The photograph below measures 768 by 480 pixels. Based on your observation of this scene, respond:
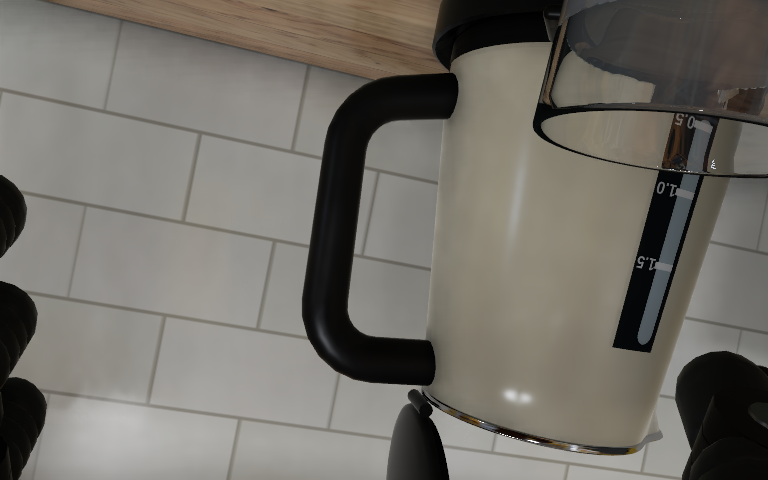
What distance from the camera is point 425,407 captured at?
328 mm

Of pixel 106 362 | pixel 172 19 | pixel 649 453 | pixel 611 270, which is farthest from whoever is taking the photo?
pixel 649 453

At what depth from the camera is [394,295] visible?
56.1 cm

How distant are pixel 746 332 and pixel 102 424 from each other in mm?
593

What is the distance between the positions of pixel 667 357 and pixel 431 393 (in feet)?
0.385

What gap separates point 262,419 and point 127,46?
32.6cm

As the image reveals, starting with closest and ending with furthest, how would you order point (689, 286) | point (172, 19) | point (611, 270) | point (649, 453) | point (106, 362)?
1. point (611, 270)
2. point (689, 286)
3. point (172, 19)
4. point (106, 362)
5. point (649, 453)

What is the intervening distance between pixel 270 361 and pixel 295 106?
0.216 m

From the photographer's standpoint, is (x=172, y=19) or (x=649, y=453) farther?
(x=649, y=453)

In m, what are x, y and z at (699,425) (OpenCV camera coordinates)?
(0.060, 0.035, 0.121)

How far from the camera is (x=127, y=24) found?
51.4 centimetres

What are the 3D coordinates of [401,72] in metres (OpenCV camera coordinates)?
(0.014, -0.133, 0.511)

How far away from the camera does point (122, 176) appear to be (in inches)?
20.39

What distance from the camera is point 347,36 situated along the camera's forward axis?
0.445m

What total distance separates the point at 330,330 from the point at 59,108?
1.091 feet

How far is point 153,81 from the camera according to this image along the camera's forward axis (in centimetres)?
51.9

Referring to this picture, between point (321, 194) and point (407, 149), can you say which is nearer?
point (321, 194)

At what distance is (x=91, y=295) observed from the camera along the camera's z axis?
517mm

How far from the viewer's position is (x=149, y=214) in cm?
52.3

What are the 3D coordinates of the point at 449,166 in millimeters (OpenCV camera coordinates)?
(34, -38, 331)

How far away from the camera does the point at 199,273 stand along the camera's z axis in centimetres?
53.1

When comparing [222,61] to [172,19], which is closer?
[172,19]

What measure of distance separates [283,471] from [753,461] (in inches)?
19.65
